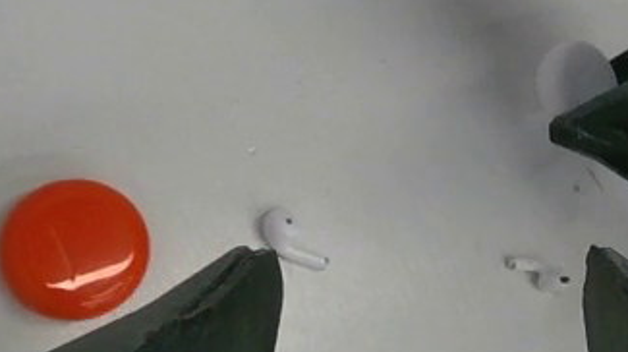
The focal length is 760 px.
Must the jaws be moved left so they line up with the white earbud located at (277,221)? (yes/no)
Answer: Yes
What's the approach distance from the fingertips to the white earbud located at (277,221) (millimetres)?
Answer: Looks like 100 millimetres.
